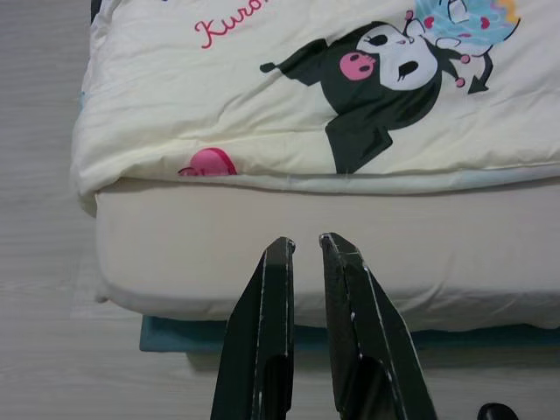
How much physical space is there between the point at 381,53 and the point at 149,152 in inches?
11.27

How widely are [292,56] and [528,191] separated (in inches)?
11.68

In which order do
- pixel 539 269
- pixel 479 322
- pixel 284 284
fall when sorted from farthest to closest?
pixel 479 322
pixel 539 269
pixel 284 284

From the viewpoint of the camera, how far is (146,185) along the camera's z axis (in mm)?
431

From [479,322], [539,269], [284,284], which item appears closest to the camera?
[284,284]

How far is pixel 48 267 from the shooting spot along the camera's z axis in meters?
0.87

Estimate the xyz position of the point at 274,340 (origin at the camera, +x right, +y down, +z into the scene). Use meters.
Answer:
(-0.002, 0.025, 0.069)

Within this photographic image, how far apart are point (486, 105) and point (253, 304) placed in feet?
1.31

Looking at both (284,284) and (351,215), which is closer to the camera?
(284,284)

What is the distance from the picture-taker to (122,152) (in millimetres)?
415

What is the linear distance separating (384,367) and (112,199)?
433 mm

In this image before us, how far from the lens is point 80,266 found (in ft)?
2.83

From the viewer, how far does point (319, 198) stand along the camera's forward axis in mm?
398

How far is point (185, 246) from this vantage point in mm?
406

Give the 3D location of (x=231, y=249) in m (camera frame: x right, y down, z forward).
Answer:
(-0.058, 0.041, 0.397)

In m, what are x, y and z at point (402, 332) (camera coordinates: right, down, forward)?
(0.023, 0.024, 0.070)

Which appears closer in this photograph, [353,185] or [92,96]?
[353,185]

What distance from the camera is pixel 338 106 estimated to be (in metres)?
0.40

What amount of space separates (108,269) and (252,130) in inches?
9.07

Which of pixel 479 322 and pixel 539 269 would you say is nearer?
pixel 539 269

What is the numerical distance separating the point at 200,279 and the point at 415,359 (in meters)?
0.35

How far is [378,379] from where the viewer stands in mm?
66

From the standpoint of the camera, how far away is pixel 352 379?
6.9 centimetres
